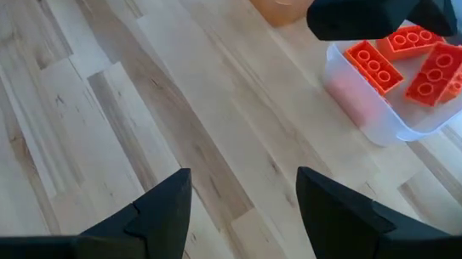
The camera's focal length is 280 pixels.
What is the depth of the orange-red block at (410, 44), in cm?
33.6
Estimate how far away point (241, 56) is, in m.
0.335
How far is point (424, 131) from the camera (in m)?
0.303
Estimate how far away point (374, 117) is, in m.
0.268
